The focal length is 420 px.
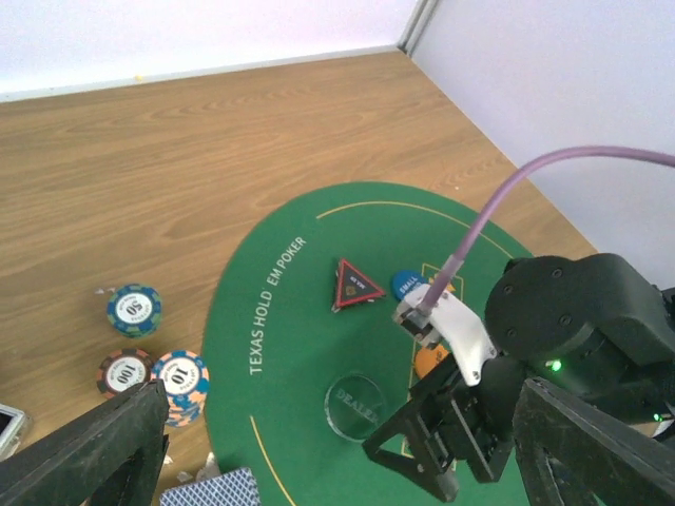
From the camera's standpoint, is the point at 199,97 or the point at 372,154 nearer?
the point at 199,97

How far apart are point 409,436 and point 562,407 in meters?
0.220

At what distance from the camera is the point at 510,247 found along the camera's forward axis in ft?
1.908

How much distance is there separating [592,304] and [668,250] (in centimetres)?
58.1

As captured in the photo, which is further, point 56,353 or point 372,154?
point 372,154

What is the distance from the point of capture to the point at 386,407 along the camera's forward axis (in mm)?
396

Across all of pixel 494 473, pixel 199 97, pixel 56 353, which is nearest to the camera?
pixel 494 473

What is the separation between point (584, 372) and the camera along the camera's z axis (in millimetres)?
196

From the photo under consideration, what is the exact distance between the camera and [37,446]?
61mm

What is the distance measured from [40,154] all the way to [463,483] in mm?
532

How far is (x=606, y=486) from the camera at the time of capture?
0.214ft

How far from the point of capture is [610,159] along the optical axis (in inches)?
24.95

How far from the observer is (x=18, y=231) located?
1.232 ft

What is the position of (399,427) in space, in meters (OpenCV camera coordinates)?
(0.044, 0.117, 0.284)

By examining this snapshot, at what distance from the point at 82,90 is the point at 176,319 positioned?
1.070 ft

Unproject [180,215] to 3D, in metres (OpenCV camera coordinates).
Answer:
(-0.165, -0.045, 0.439)

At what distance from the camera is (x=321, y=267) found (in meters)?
0.460

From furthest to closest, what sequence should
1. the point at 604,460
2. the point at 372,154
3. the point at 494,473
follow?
1. the point at 372,154
2. the point at 494,473
3. the point at 604,460

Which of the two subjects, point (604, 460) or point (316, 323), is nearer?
point (604, 460)

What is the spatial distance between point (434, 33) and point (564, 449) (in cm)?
87.0

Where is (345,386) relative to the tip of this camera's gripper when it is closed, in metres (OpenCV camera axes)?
(0.008, 0.089, 0.299)

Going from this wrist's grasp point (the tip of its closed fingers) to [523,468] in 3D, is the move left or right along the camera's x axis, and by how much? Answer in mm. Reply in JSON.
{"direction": "right", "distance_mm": 42}

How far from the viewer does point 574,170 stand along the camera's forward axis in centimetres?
67.9

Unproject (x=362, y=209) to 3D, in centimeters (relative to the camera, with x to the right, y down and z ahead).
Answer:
(3.3, -6.1, 52.8)

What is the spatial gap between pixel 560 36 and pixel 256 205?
54.0cm

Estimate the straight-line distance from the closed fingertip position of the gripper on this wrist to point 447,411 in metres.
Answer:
0.201

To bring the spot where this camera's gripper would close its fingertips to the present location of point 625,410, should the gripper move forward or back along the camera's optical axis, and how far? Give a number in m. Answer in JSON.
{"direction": "forward", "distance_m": 0.129}
